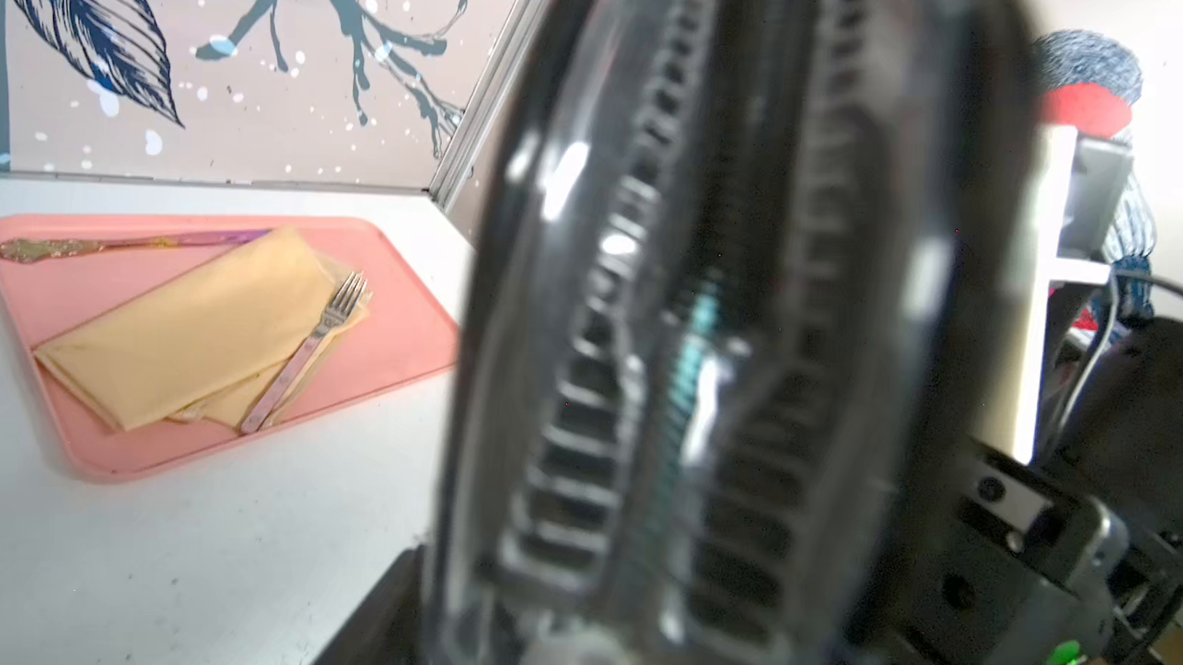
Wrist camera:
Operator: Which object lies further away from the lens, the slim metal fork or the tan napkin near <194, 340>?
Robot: slim metal fork
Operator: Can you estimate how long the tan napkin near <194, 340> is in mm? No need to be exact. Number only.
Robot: 244
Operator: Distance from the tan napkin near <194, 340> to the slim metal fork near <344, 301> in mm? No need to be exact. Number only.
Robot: 152
